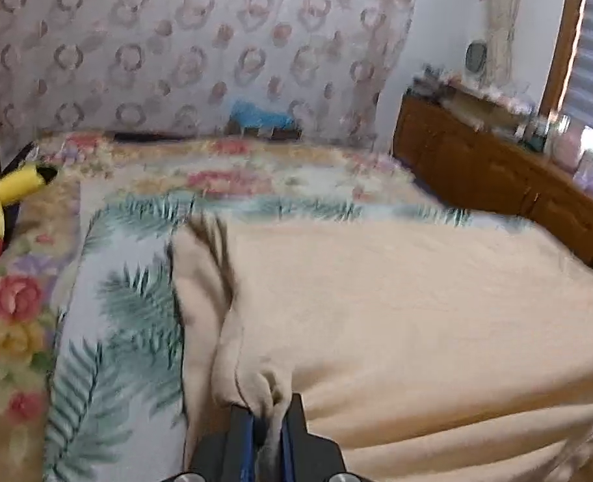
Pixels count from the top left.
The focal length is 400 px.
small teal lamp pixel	Not in frame
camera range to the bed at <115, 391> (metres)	0.20
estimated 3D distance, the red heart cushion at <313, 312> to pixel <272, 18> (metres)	No red heart cushion in view
